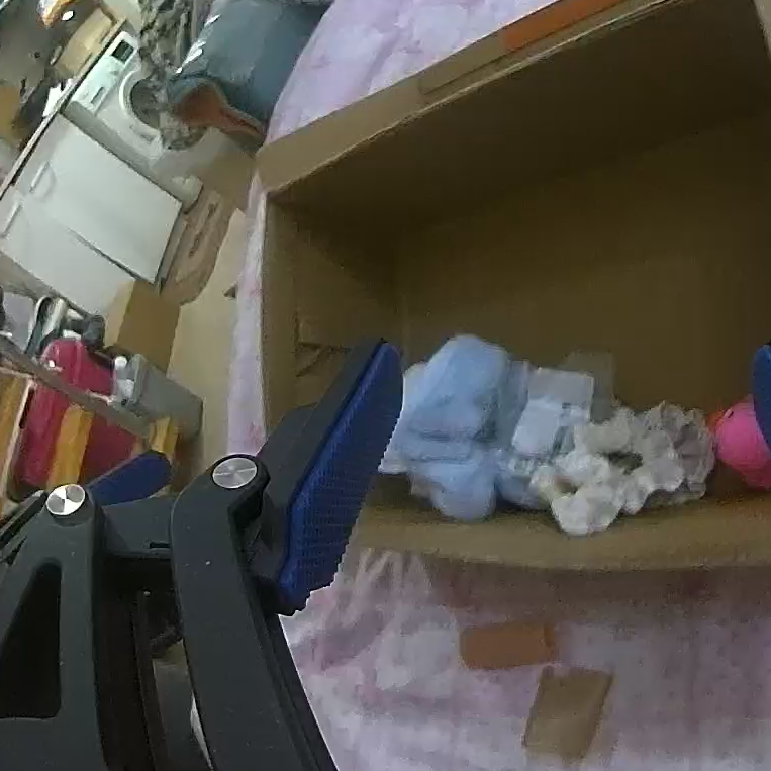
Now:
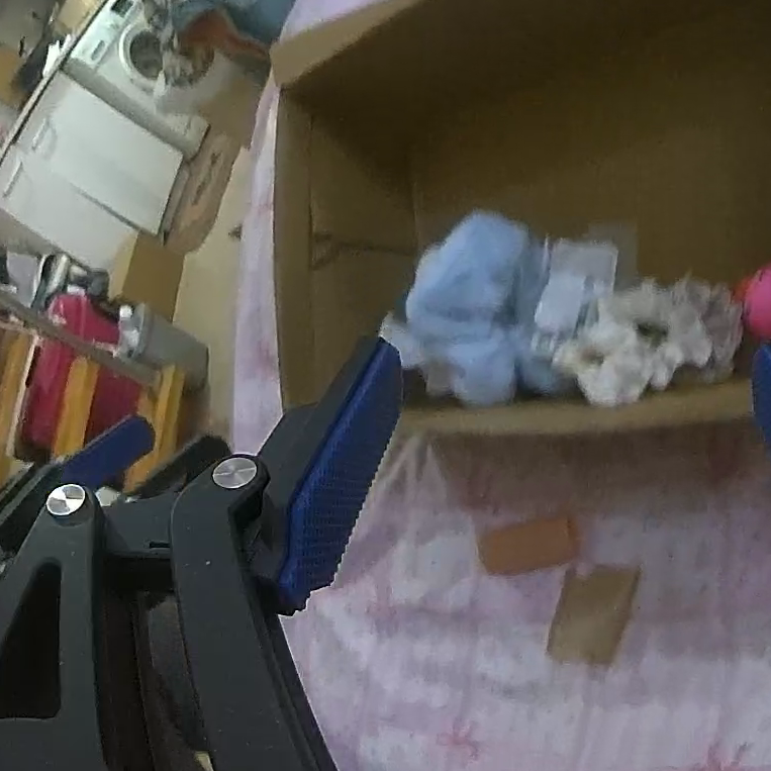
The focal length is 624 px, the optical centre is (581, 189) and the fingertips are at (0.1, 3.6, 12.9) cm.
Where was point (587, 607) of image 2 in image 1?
[562, 705]
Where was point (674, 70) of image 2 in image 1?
[654, 193]
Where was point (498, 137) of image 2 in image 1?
[482, 250]
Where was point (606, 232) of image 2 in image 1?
[583, 362]
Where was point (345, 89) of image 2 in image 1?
[331, 196]
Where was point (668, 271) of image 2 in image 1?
[642, 403]
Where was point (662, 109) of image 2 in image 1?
[641, 234]
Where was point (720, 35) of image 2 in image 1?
[701, 157]
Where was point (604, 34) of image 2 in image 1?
[586, 154]
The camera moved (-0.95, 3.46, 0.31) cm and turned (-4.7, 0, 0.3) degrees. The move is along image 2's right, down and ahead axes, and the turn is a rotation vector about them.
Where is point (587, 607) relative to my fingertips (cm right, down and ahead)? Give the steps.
Match in image 1: (562, 705)
Lens distortion: too large to triangulate
Estimated depth ≈ 22.1 cm
Right of the camera ≈ 0.3 cm
Down from the camera ≈ 17.7 cm
Offset = (right, down, depth) - fingertips = (0.3, 17.7, 22.1) - (0.1, 3.6, 12.9) = (0.2, 14.1, 9.2) cm
Between the fingers? no
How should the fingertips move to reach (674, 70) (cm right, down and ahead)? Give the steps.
Match in image 1: (654, 193)
Lens distortion: small
Corrected for the turn = (654, 193) rotated by (4.7, 0, -0.3) degrees = (654, 141)
Shift in y = 141 - 70 = 71 px
Pixels from centre = 141 - 189 = -48 px
Depth = (focal length · move down - pixels from centre · move ahead) / shift = (624 · 3.46 - (-48) · 0.31) / 71 = (2159.04 - (-14.88)) / 71 = 2173.92 / 71 = 30.6 cm
Right of the camera ≈ 4.7 cm
Down from the camera ≈ -6.0 cm
Offset = (right, down, depth) - fingertips = (4.7, -6.0, 30.6) - (0.1, 3.6, 12.9) = (4.6, -9.6, 17.7) cm
Between the fingers? no
